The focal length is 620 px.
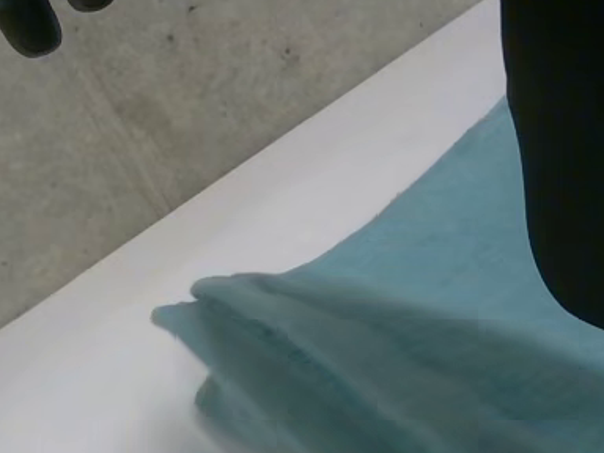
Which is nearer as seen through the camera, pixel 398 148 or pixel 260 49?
pixel 398 148

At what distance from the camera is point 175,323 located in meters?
0.372

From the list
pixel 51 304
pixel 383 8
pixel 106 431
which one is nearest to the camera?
pixel 106 431

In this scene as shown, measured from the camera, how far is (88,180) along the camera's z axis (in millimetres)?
596

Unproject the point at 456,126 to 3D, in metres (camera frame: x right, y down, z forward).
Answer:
(0.112, -0.072, 0.448)

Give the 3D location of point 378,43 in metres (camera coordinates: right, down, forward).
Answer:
(0.092, -0.223, 0.744)

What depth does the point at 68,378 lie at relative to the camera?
39.6 cm

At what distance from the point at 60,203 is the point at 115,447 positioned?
0.344m

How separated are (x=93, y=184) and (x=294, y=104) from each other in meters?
0.241

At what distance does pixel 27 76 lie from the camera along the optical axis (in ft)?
1.831

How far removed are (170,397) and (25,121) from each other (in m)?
0.362

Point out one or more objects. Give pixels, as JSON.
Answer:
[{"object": "towel", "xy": [482, 447]}]

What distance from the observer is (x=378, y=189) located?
0.421 meters

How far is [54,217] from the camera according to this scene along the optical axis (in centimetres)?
58.4

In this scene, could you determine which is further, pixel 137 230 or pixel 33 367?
pixel 137 230

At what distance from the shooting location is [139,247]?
0.583 meters

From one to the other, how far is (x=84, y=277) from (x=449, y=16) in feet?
1.809

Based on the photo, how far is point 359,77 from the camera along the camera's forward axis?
734mm
